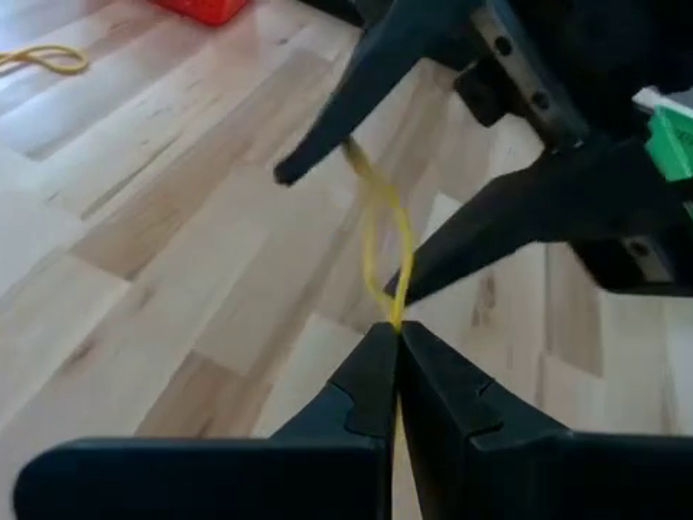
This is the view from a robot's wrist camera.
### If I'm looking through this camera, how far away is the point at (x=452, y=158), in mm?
Close to 383 mm.

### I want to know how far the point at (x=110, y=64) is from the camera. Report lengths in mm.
About 341 mm.

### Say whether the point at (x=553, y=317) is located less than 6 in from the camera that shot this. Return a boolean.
False

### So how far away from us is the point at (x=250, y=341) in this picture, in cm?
The depth is 23.5 cm.

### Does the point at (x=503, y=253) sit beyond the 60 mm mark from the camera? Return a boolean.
True

